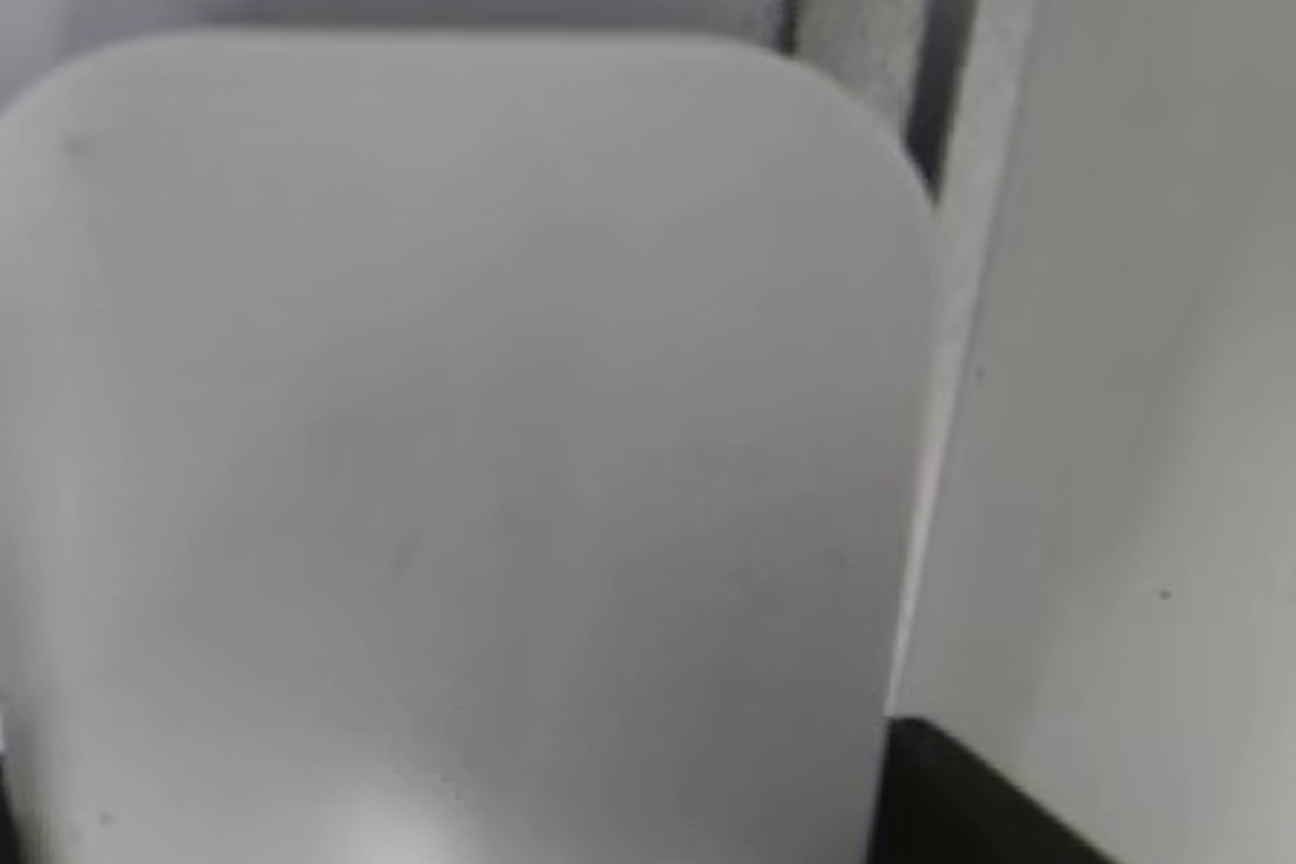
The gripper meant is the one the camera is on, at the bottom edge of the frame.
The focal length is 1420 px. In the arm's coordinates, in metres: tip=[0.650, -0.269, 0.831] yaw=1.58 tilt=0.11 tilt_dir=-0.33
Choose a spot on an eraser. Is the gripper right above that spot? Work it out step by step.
Eraser: at (433, 636)
Going straight down, the gripper lands at: (468, 822)
Gap right in the picture ~ -0.002 m
Gap up in the picture ~ 0.028 m
Picture right, in the arm's axes = (cos(yaw), sin(yaw)) = (cos(1.58), sin(1.58)) = (-0.009, 1.000)
Picture up, in the arm's axes = (-sin(yaw), cos(yaw)) = (-1.000, -0.009)
Move = gap right * picture right + gap up * picture up = -0.002 * (-0.009, 1.000) + 0.028 * (-1.000, -0.009) = (-0.028, -0.002) m
Target = tip + move = (0.650, -0.269) + (-0.028, -0.002) = (0.622, -0.271) m
Length of the move = sqrt((-0.028)**2 + (-0.002)**2) = 0.028 m
Lined up (within 0.02 m)? 0.028 >= 0.02, so no
